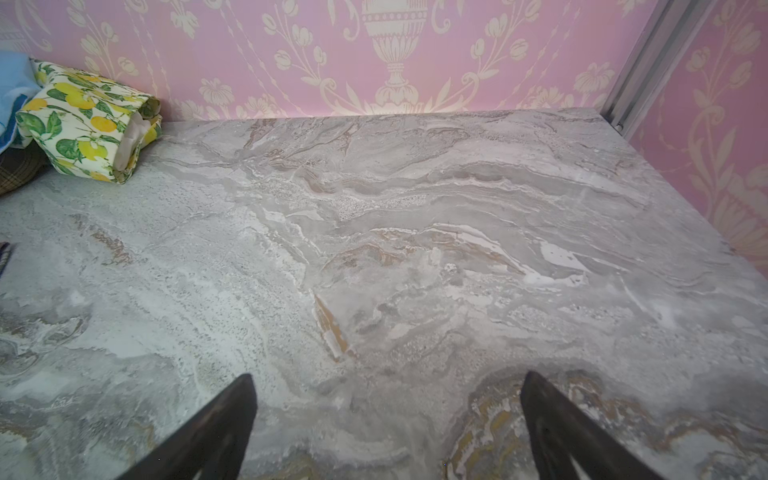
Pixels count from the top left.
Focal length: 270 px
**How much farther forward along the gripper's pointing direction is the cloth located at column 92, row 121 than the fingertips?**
Approx. 0.263 m.

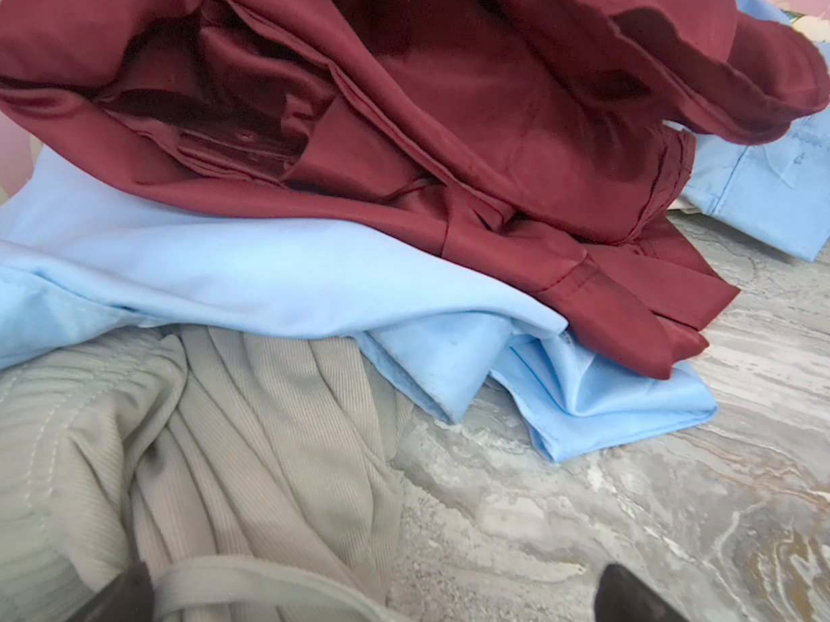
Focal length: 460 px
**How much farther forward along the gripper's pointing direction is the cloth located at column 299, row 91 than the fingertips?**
Approx. 0.130 m.

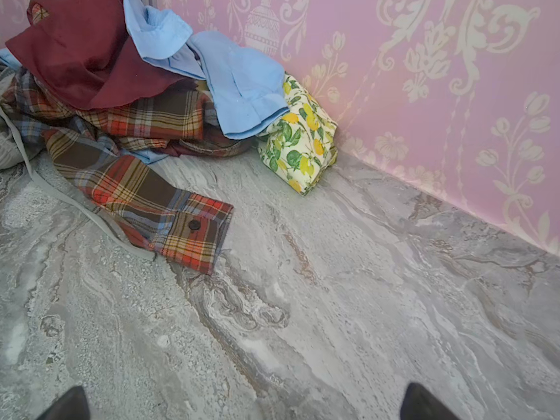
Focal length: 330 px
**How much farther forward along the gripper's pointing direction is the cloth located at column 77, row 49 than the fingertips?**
Approx. 0.385 m.

